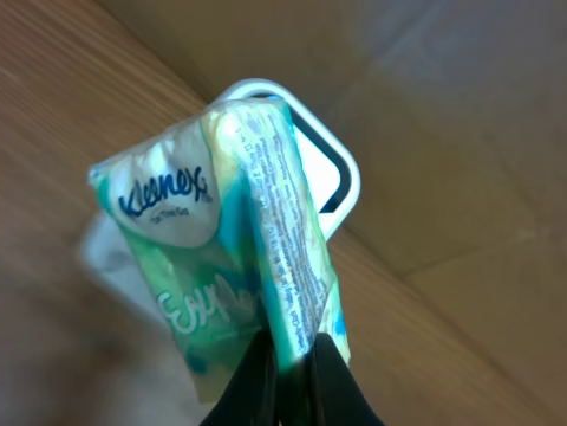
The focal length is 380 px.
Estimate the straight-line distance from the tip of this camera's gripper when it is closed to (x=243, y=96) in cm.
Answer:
13.3

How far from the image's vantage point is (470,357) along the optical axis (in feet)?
1.037

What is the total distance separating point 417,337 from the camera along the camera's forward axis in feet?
0.973

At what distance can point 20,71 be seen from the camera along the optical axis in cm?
22.7

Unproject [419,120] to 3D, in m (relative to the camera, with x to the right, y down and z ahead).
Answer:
(0.084, -0.057, 0.231)

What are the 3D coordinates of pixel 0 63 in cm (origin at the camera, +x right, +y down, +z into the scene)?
(-16.0, -8.5, 22.4)

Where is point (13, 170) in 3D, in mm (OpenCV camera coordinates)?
(-141, -22, 207)

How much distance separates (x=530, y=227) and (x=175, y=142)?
0.805 ft

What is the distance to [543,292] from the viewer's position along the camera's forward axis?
271 millimetres

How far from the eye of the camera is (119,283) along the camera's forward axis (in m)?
0.210

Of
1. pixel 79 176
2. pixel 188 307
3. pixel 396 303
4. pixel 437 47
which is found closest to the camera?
pixel 188 307

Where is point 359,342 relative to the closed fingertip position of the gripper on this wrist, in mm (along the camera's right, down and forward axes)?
(50, 58, 175)

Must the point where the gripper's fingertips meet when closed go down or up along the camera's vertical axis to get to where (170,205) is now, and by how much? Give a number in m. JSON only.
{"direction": "up", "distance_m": 0.036}

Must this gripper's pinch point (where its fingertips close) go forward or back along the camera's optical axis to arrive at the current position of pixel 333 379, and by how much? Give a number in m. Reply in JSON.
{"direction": "back", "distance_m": 0.027}

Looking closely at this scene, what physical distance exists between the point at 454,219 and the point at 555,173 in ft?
0.236

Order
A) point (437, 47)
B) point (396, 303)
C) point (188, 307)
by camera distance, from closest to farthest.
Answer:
point (188, 307)
point (437, 47)
point (396, 303)

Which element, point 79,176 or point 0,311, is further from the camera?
point 79,176

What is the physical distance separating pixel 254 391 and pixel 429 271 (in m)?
0.281

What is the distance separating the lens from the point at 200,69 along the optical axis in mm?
283

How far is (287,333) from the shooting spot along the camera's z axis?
0.264ft

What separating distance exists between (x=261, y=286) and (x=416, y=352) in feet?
0.822

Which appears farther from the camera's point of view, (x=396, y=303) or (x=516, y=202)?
(x=396, y=303)

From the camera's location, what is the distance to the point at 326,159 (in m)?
0.198

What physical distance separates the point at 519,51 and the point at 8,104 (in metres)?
0.270

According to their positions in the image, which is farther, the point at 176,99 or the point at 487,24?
the point at 176,99

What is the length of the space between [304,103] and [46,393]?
0.215 m

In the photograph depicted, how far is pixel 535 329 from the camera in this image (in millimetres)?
300
